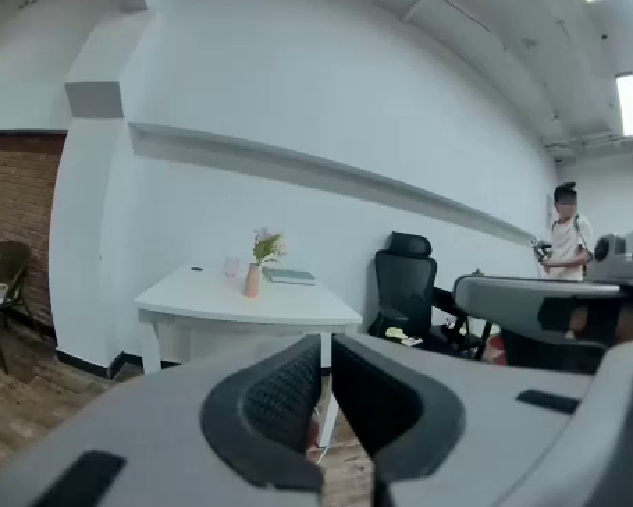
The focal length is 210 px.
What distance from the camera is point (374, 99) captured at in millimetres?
1153

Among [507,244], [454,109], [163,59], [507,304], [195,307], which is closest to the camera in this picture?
[507,304]

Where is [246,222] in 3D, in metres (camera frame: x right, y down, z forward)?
(-0.410, -0.179, 1.192)

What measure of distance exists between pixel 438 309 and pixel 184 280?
187.6 cm

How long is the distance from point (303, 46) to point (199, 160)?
990 mm

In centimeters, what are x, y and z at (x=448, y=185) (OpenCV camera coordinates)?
(104.5, -51.2, 142.8)

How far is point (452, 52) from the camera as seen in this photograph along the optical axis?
1.328m

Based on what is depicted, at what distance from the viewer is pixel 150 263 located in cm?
106.1

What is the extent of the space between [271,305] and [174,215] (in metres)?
0.816

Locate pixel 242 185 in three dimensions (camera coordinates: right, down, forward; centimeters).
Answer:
(-43.6, -39.0, 115.3)

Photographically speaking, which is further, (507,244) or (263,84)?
(507,244)

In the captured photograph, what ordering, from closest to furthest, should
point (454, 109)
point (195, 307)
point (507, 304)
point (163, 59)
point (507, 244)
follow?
1. point (507, 304)
2. point (195, 307)
3. point (163, 59)
4. point (454, 109)
5. point (507, 244)

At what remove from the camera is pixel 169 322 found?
60.3 centimetres

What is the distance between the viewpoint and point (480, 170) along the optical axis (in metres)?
1.544

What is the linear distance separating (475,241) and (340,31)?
221.6 centimetres

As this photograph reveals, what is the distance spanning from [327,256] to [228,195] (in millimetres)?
720

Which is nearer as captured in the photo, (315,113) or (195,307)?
(195,307)

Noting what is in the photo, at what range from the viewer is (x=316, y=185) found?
1.280 metres

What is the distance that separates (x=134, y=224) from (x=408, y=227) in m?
1.851

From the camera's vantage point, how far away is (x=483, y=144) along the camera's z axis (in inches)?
60.48

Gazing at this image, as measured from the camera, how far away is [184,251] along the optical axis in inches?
43.78

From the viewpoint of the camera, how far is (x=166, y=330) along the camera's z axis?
1.159 m

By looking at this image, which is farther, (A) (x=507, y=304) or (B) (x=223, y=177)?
(B) (x=223, y=177)
